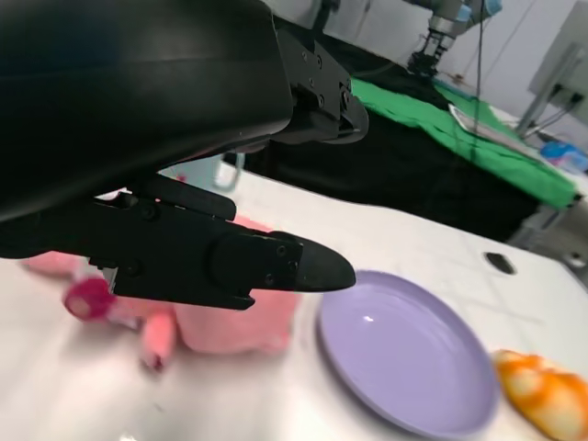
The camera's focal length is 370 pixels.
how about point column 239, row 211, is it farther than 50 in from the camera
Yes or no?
No.
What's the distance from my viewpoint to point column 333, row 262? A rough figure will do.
5 in.
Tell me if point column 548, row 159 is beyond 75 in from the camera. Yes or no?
No.
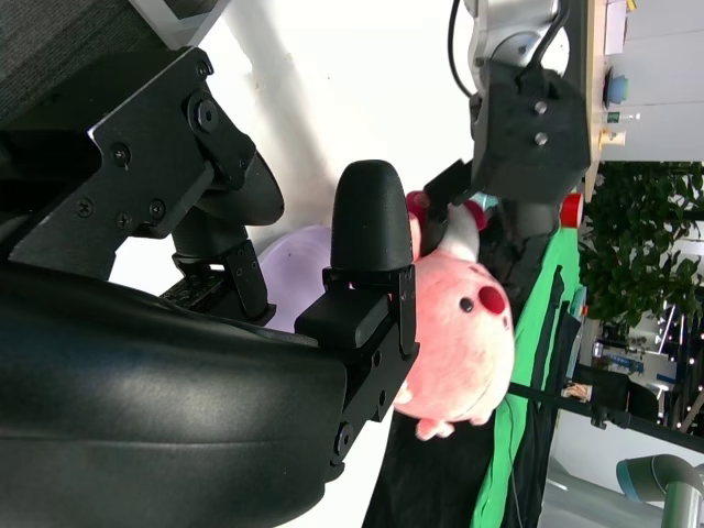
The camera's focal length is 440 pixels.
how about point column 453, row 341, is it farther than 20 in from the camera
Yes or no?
No.
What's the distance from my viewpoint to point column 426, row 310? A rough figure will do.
12 in.
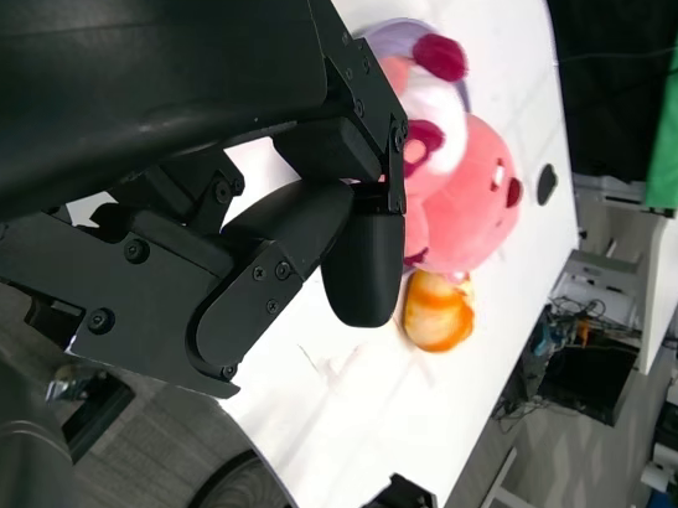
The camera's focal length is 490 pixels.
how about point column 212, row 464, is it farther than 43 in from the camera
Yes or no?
Yes.
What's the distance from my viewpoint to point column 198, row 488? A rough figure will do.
54 in.
